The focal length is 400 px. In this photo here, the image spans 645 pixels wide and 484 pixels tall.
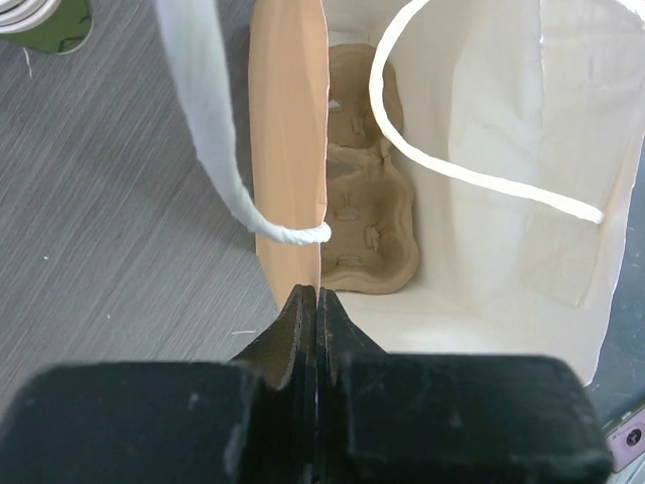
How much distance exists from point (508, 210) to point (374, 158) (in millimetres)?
145

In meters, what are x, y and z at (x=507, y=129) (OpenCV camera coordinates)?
(0.093, -0.058, 0.199)

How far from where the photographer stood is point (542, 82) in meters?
0.175

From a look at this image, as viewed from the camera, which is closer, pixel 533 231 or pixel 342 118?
pixel 533 231

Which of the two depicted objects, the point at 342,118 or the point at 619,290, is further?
the point at 619,290

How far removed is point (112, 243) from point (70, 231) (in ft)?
0.114

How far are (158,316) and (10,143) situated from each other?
187 mm

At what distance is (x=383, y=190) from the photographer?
1.075ft

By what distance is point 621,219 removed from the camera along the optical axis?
14.8 cm

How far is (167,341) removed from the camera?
38.1 centimetres

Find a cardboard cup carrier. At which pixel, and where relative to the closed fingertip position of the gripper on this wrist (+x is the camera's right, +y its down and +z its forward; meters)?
(368, 207), offset (0.042, -0.050, 0.191)

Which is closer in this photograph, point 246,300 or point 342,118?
point 342,118

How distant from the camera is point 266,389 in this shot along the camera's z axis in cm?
4.1

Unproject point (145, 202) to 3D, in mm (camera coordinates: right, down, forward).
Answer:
(-158, -37, 351)

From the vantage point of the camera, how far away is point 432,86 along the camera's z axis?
25.7cm

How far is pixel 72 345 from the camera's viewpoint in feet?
1.176

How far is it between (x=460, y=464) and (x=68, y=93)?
15.30 inches

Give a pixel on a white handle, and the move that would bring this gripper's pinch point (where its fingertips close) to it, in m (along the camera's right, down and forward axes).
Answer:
(474, 176), offset (0.087, -0.056, 0.070)

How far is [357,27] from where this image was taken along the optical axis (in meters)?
0.325
